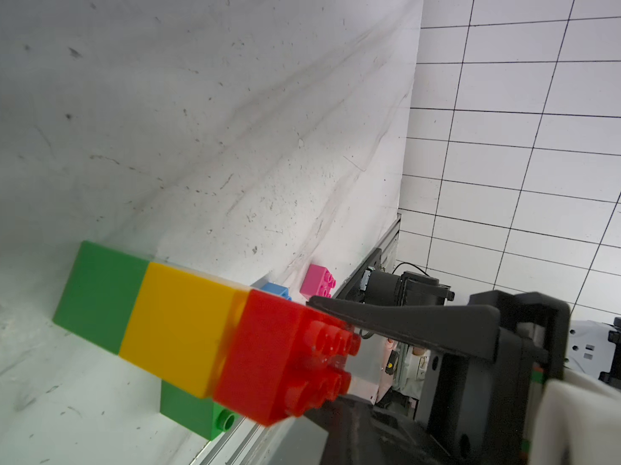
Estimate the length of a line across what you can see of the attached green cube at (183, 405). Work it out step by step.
True span ≈ 4.4 cm
Edge pixels: (160, 392), (228, 429)
Apparent span = sqrt((228 - 160)^2 + (429 - 392)^2) = 77 px
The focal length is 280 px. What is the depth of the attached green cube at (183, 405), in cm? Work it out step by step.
Depth = focal length * true span / apparent span = 280 * 4.4 / 77 = 16.0 cm
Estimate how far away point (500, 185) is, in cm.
59.9
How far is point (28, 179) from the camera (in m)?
0.094
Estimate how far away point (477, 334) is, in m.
0.110
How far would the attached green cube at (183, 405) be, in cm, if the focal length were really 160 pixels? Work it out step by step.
Depth = focal length * true span / apparent span = 160 * 4.4 / 77 = 9.1 cm
